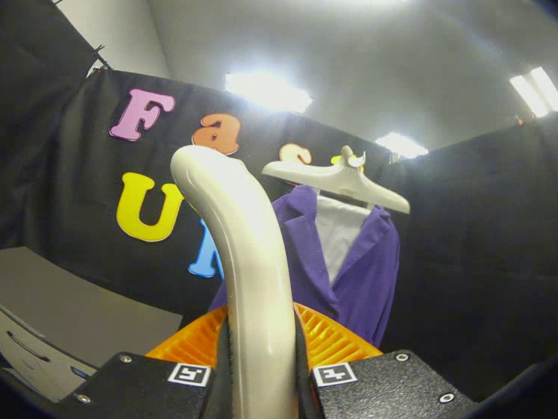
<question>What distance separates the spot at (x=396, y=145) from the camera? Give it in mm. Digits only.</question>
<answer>2838</answer>
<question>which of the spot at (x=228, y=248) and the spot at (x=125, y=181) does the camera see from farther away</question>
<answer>spot at (x=125, y=181)</answer>
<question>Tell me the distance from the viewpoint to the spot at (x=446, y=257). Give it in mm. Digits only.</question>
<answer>706</answer>
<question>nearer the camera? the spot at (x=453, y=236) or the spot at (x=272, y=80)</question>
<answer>spot at (x=453, y=236)</answer>
